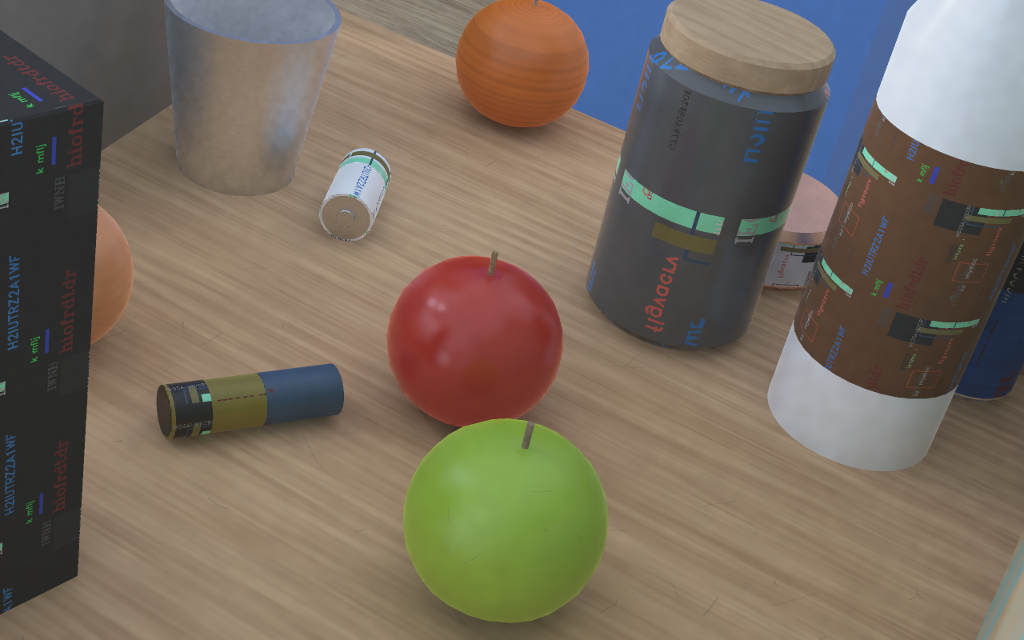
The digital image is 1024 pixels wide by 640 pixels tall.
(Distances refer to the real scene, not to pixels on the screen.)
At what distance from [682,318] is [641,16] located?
1392mm

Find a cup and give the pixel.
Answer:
[246,87]

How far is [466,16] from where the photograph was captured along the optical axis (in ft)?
8.71

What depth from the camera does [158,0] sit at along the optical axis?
74.0cm

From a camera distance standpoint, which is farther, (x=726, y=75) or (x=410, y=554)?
(x=726, y=75)

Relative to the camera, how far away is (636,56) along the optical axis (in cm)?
203.1

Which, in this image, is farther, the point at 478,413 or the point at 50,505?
the point at 478,413

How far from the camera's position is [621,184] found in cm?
67.2

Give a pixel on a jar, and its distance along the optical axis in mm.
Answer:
(709, 170), 636 mm

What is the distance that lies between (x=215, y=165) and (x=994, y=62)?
0.36m

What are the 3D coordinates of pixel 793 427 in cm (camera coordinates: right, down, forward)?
(12.4, 4.7, 65.2)

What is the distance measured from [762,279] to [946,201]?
0.13 metres

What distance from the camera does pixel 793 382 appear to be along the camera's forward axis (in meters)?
0.65

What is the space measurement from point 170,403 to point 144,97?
26.0 cm

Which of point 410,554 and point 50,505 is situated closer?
point 50,505

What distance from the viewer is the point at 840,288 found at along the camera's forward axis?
615 millimetres

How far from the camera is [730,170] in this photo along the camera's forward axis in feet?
2.08

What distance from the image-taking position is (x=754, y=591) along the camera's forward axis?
56.4 cm

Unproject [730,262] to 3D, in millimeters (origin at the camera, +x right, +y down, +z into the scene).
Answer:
(98, -26, 662)
